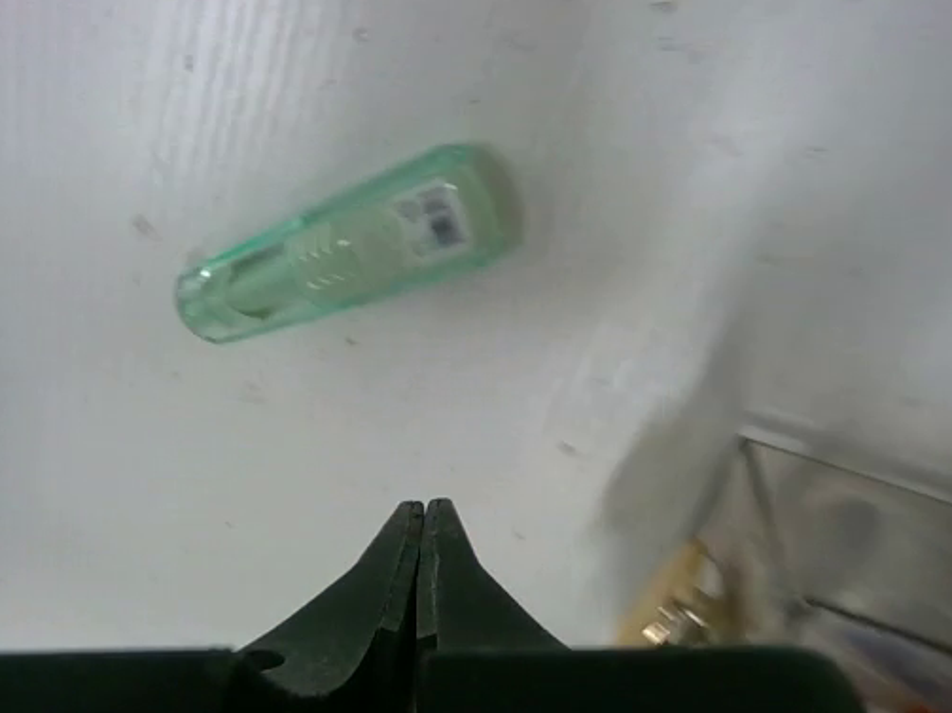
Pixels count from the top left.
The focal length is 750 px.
Query: How wide is the small white barcode label located at (432, 214), so I know how far to open the claw?
Result: 0.6 in
Query: Guess how far the small white barcode label located at (432, 214) is from the lens.
(A) 6.4 in
(B) 12.6 in
Result: A
